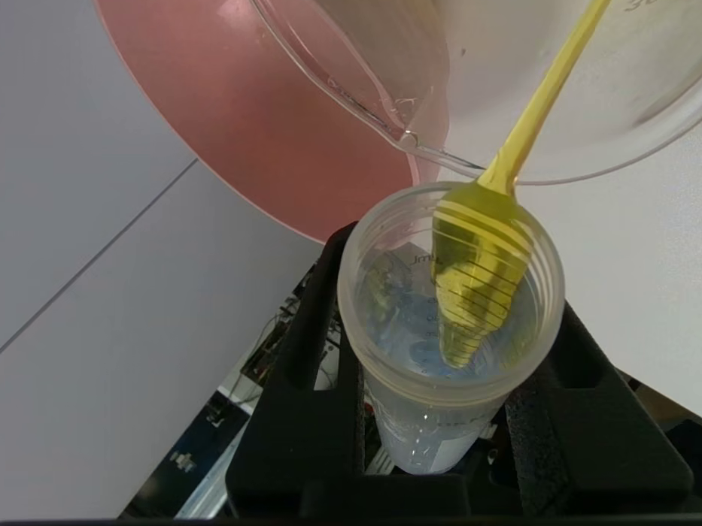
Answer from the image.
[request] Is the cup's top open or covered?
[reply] The cup's top is open.
[request] Tell me which of the pink bowl near x=247, y=125 and the spot at pixel x=588, y=461 sits nearer to the lens. Answer in JSON.
[reply] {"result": "spot at pixel x=588, y=461"}
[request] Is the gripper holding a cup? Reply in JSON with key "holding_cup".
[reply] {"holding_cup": true}
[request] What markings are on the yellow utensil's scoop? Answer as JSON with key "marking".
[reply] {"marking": "thin dark parallel lines"}
